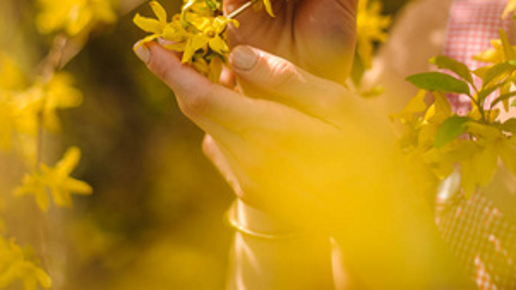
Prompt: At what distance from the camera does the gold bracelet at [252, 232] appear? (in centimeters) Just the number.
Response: 58.0

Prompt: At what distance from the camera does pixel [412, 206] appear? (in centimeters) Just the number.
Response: 45.8

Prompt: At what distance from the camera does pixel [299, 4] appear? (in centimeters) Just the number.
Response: 52.2

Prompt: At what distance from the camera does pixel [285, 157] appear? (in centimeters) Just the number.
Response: 45.5

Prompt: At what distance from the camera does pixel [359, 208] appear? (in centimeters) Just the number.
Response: 45.6

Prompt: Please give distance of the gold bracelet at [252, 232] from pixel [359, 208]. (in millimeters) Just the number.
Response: 141

